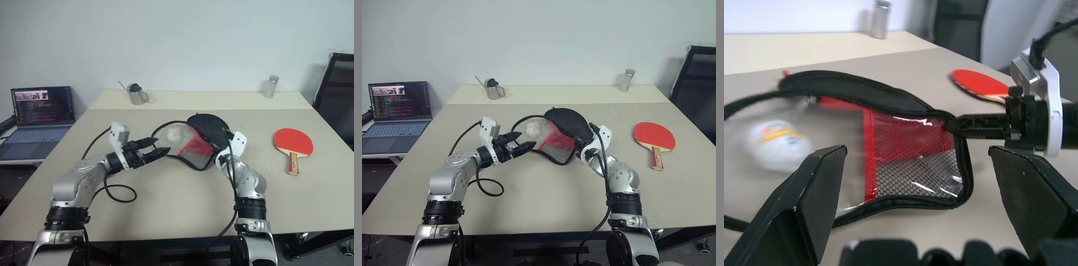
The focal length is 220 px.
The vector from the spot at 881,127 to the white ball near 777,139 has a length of 11.2 cm.
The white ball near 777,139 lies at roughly 21.6 cm from the camera.
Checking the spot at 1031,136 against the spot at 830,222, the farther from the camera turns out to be the spot at 1031,136.
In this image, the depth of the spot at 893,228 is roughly 19.6 cm.
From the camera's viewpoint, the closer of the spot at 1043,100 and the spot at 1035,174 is the spot at 1035,174.
